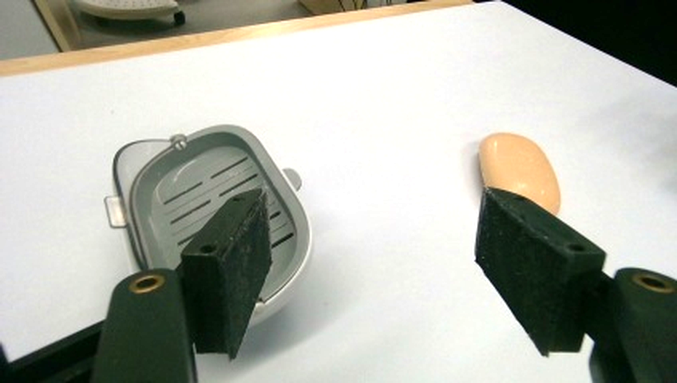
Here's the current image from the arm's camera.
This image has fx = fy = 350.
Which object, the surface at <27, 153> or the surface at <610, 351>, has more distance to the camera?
the surface at <27, 153>
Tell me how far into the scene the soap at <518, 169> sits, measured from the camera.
10.4 inches
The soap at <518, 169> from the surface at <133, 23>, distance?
82.5 inches
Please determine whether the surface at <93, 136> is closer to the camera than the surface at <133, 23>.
yep
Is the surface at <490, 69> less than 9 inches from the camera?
nope
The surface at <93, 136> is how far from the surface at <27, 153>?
1.8 inches
